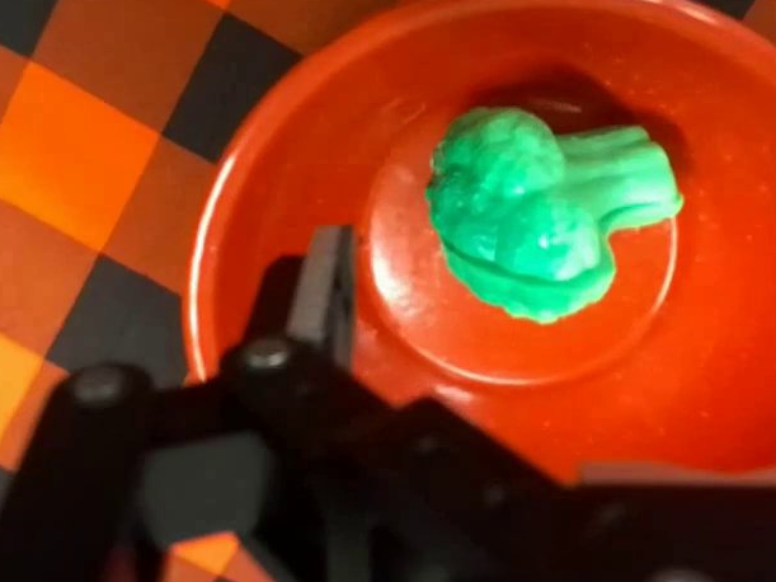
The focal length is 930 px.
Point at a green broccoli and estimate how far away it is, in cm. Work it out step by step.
Position in the image: (534, 193)
Edge pixels: (536, 320), (562, 136)
Size in pixels = √((562 − 536)² + (320 − 136)²) = 186 px
Actual size ≈ 4.4 cm
Depth = focal length × actual size ÷ size in pixels = 930 × 4.4 ÷ 186 = 22.0 cm
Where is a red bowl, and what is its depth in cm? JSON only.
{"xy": [709, 374], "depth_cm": 24.8}
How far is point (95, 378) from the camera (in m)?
0.11
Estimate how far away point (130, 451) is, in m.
0.10
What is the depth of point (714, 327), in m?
0.25
